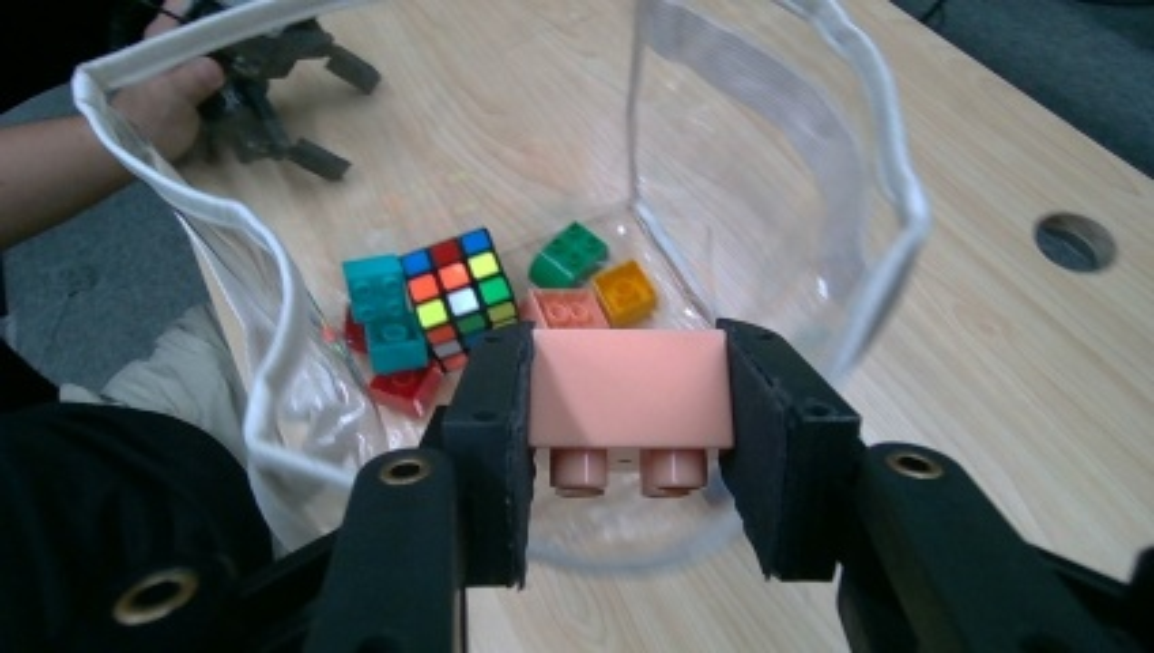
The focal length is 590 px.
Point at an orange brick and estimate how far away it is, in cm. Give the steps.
Location: (624, 289)
Edge pixels: (603, 304), (653, 283)
Span in pixels = √((653 - 603)² + (304 - 283)²) = 54 px
True span ≈ 3.4 cm
Depth = focal length × true span / span in pixels = 590 × 3.4 / 54 = 37.1 cm
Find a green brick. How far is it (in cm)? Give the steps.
Location: (572, 251)
Edge pixels: (551, 243), (583, 279)
Span in pixels = √((583 - 551)² + (279 - 243)²) = 48 px
True span ≈ 3.2 cm
Depth = focal length × true span / span in pixels = 590 × 3.2 / 48 = 39.3 cm
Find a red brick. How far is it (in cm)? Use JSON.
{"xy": [406, 390], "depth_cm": 34.5}
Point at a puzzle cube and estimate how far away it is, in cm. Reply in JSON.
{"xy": [455, 292], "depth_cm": 33.3}
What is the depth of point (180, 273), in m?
1.193
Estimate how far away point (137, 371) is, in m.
0.470
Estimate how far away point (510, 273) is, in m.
0.406
